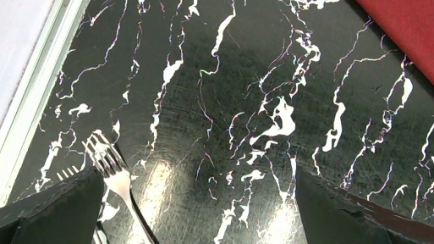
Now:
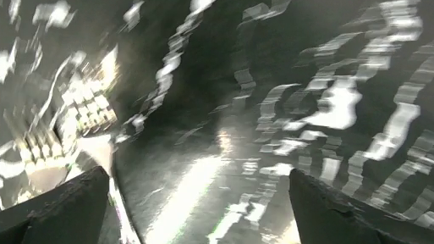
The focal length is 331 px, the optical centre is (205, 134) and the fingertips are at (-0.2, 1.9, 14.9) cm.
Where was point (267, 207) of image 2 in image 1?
[250, 208]
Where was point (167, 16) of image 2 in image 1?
[149, 89]
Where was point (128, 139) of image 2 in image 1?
[138, 177]
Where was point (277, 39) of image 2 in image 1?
[226, 84]
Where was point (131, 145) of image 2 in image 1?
[141, 181]
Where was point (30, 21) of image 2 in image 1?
[67, 113]
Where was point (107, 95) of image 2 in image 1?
[119, 150]
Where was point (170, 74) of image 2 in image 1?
[158, 126]
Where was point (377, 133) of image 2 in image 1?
[329, 130]
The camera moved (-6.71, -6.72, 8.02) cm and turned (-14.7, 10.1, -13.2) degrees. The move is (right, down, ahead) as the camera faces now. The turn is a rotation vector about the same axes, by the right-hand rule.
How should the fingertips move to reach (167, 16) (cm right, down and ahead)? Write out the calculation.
Same point in image 1: (149, 89)
Lens distortion: small
Corrected for the turn = (149, 89) rotated by (14.7, -10.1, 13.2) degrees = (104, -27)
Shift in x = 104 - 167 = -63 px
Pixels from centre = 104 - 205 = -101 px
Depth = (focal length × move right - pixels from centre × move ahead) / shift = (331 × (-6.71) - (-101) × 8.02) / (-63) = (-2221.01 - (-810.02)) / (-63) = -1410.99 / (-63) = 22.4 cm
Right of the camera = (x - centre x) × depth / focal length = (167 - 205) × 22.4 / 331 = -2.6 cm
Down from the camera = (y - centre y) × depth / focal length = (16 - 134) × 22.4 / 331 = -8.0 cm
From the fingertips = (right, down, depth) - fingertips = (-2.6, -8.0, 22.4) - (-0.2, 1.9, 14.9) = (-2.4, -9.9, 7.5) cm
Is that point where the fingertips would close? no
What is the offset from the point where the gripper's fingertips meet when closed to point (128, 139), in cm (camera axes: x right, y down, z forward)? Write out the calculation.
Same point in image 1: (138, 177)
Lens distortion: small
Corrected for the turn = (138, 177) rotated by (14.7, -10.1, 13.2) degrees = (75, 68)
Shift in y = 68 - 139 = -71 px
Pixels from centre = 68 - 134 = -66 px
Depth = (focal length × move down - pixels from centre × move ahead) / shift = (331 × (-6.72) - (-66) × 8.02) / (-71) = (-2224.32 - (-529.32)) / (-71) = -1695 / (-71) = 23.9 cm
Right of the camera = (x - centre x) × depth / focal length = (128 - 205) × 23.9 / 331 = -5.6 cm
Down from the camera = (y - centre y) × depth / focal length = (139 - 134) × 23.9 / 331 = 0.4 cm
From the fingertips = (right, down, depth) - fingertips = (-5.6, 0.4, 23.9) - (-0.2, 1.9, 14.9) = (-5.4, -1.5, 9.0) cm
Is that point where the fingertips would close? no
